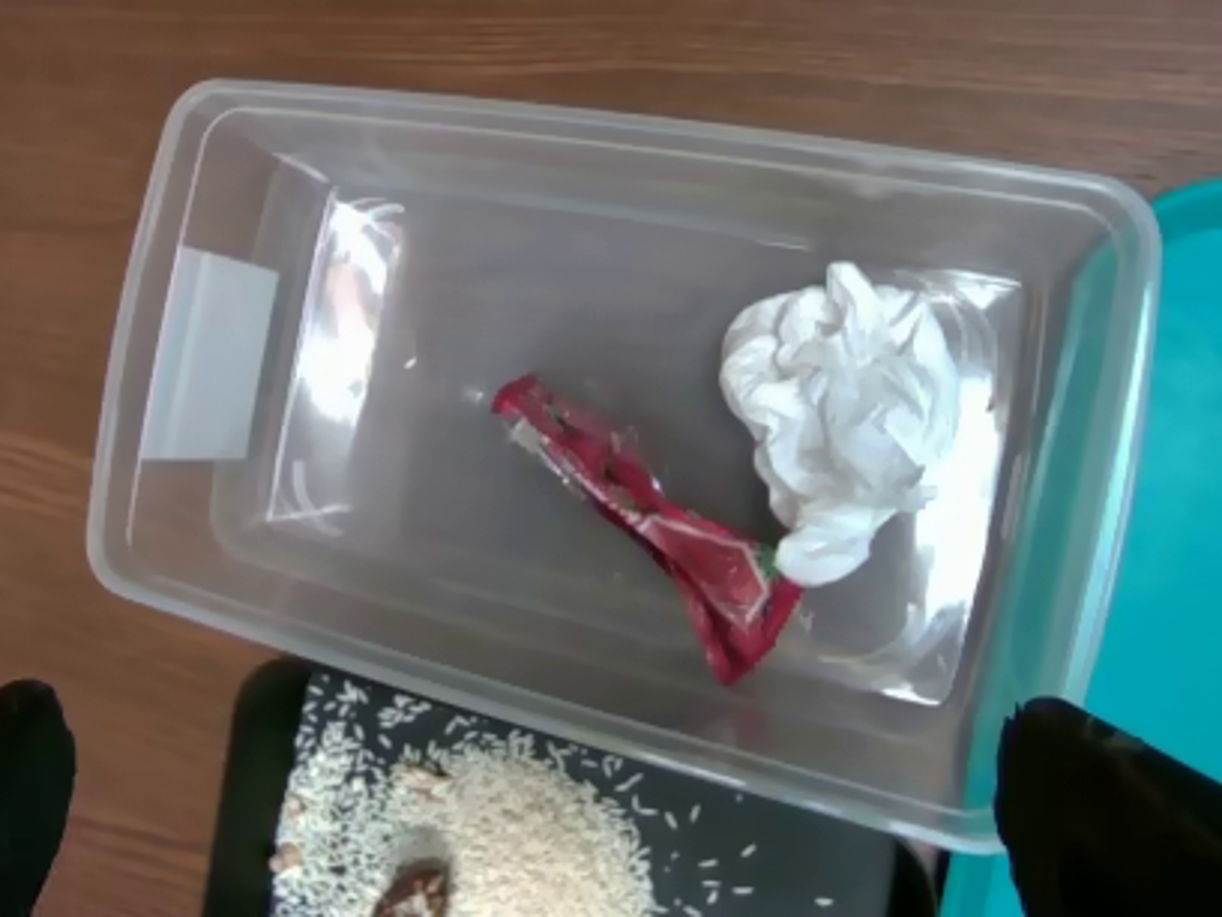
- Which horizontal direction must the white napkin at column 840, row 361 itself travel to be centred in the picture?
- left
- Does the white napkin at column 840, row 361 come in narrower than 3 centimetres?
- no
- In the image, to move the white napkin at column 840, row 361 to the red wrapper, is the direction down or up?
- down
